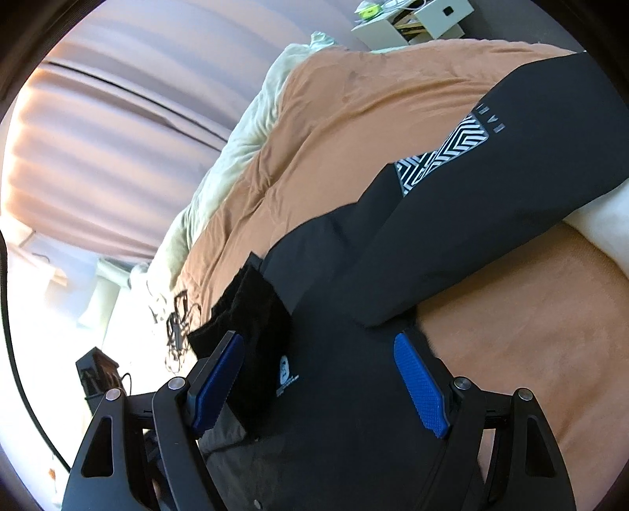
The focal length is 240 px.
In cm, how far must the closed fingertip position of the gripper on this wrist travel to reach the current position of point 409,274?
7.7

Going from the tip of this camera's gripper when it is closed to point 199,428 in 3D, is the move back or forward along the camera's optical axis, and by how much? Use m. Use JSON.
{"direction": "back", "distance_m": 0.072}

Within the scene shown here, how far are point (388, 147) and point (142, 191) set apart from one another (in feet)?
4.98

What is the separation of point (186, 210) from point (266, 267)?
2.901 ft

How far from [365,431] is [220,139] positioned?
1.43m

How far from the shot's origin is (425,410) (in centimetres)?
6.9

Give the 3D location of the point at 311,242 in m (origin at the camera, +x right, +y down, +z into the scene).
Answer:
(-0.008, -0.034, 0.304)

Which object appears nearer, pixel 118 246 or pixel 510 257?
pixel 510 257

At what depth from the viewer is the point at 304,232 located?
0.33 metres

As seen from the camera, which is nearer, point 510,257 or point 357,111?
point 510,257

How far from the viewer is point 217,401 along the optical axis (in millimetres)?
74

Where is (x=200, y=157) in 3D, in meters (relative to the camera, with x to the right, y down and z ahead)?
(-0.684, -0.650, 1.182)

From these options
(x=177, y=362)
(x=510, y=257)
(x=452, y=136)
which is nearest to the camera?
(x=510, y=257)

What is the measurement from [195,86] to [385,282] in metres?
1.40

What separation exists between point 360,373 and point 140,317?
4.277 feet

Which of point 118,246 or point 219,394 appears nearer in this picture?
point 219,394

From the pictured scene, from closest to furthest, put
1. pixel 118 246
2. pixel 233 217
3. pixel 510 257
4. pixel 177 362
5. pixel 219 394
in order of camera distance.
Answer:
pixel 219 394 < pixel 510 257 < pixel 233 217 < pixel 177 362 < pixel 118 246

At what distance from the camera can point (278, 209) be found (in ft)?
1.53

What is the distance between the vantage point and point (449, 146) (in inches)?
6.08

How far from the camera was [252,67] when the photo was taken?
36.08 inches

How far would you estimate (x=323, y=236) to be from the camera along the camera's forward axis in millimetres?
284

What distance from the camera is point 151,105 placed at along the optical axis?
0.84 m

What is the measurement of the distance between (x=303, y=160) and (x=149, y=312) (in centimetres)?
113.7

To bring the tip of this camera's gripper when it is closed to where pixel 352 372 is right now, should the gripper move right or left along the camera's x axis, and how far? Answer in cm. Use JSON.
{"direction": "right", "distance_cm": 2.8}

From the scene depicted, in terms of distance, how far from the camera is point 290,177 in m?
0.47

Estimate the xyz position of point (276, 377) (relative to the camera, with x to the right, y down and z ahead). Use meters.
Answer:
(-0.048, 0.126, 0.261)

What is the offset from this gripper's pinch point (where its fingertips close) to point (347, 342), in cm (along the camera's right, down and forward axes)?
(2.5, 2.7, 7.3)
